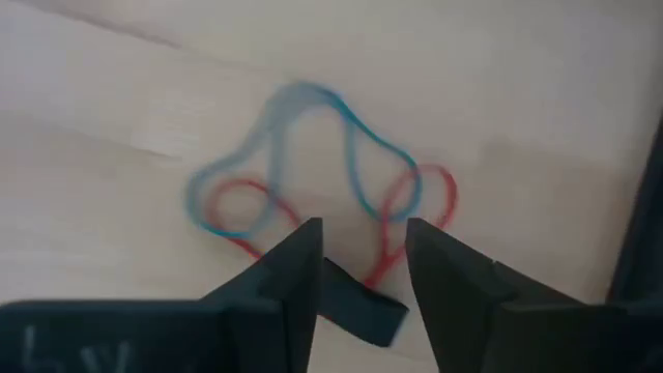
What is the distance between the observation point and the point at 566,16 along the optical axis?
153mm

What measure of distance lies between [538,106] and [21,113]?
0.230 m

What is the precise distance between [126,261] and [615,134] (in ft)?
0.761

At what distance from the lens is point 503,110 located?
6.04 inches

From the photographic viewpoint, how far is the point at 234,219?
0.149 meters

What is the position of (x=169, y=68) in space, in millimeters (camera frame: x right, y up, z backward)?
(-70, 51, -146)

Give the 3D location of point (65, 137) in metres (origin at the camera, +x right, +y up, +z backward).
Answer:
(-0.115, 0.021, -0.145)

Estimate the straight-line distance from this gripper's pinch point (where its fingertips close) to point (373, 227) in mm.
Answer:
44

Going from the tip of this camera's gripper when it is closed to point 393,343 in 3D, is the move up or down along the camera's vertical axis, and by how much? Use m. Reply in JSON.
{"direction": "down", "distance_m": 0.054}

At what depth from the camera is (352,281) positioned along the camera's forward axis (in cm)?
15.2

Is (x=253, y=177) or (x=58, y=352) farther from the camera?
(x=253, y=177)

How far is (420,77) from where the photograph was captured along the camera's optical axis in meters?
0.151

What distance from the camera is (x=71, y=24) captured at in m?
0.143

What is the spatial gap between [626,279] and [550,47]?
11.4cm

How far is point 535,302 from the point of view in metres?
0.060

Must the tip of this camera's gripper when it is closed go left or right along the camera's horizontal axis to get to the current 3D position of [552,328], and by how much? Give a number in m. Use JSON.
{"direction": "right", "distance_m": 0.022}

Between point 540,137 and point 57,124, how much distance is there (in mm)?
216

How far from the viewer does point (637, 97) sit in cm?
15.7

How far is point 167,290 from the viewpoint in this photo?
149mm

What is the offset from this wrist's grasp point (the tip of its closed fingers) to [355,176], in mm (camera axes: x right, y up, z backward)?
(1, 22, -42)

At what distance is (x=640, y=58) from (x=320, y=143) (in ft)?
0.508

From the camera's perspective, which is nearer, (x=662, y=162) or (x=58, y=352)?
(x=58, y=352)

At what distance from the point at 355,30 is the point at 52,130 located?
13.9 centimetres

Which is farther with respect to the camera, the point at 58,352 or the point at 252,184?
the point at 252,184

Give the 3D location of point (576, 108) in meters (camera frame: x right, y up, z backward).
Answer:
(0.115, 0.036, -0.155)
